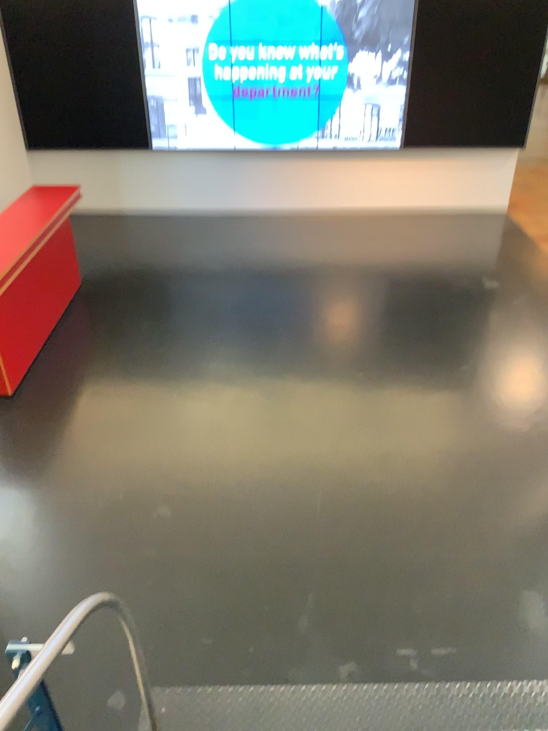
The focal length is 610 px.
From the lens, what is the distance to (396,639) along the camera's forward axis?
9.62 feet

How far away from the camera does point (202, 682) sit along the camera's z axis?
104 inches

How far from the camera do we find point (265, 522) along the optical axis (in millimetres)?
3586

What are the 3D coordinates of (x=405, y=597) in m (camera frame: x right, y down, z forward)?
(0.69, 1.24, 3.15)

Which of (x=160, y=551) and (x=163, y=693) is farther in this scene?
(x=160, y=551)

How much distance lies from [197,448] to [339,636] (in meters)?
1.64

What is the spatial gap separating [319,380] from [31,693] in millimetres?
3576

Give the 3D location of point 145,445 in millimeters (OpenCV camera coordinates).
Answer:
(-874, 603, 4168)

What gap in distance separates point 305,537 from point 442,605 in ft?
2.69

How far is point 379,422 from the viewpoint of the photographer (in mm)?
4410

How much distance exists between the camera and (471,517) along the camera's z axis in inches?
142

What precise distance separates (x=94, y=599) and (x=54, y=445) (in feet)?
8.67

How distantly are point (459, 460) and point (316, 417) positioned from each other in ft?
3.43

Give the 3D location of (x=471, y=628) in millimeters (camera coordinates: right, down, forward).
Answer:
(977, 1334, 2994)

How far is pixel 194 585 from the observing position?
3.19 metres

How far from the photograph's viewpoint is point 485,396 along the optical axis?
4.68 metres

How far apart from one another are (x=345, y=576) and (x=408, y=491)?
788 mm

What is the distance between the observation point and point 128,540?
3.46 meters

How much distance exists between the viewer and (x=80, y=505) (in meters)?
3.68
